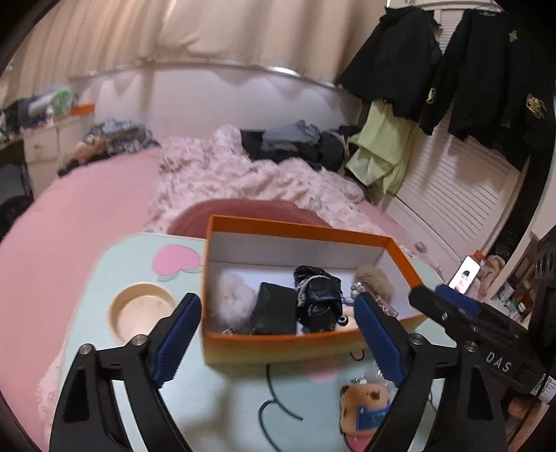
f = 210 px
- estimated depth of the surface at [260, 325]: 17.5 centimetres
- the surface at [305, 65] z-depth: 92.0 centimetres
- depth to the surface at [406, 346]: 6.1 centimetres
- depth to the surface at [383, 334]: 7.2 centimetres
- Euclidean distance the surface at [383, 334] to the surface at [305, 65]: 131.8 centimetres
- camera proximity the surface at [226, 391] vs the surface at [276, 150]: the surface at [226, 391]
